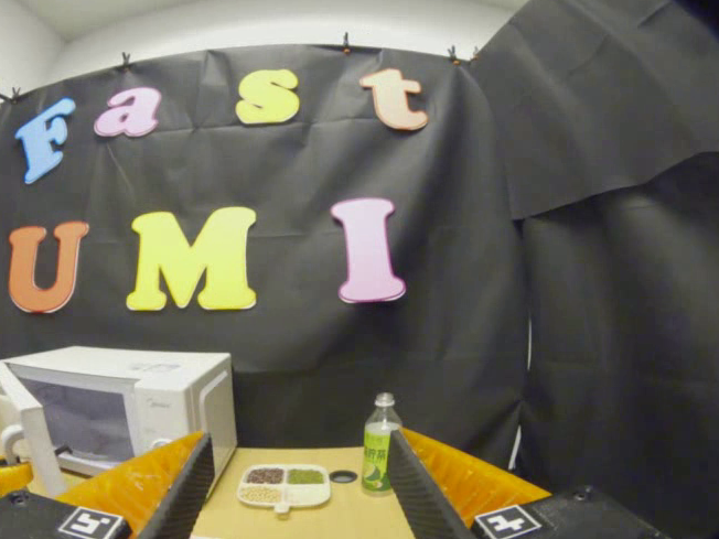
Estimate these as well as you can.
Not the pixel distance, the real one: how far is the point at (50, 246) from the dish at pixel (285, 485), in mm? -> about 945 mm
Camera-wise, the point at (92, 143) or the dish at pixel (285, 485), which is closer? -> the dish at pixel (285, 485)
Is it the case that the microwave at pixel (174, 389) lies farther from the camera than the door at pixel (25, 428)? Reply YES or NO. -> YES
